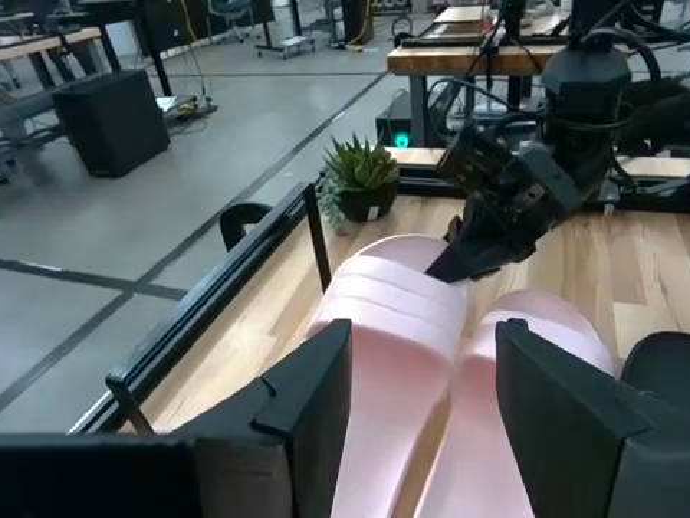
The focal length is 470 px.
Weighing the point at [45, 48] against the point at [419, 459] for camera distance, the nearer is the point at [419, 459].
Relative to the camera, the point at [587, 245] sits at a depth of 55.1 cm.
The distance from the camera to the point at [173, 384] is 45.8 cm.
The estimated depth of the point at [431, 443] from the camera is 31.8 cm.
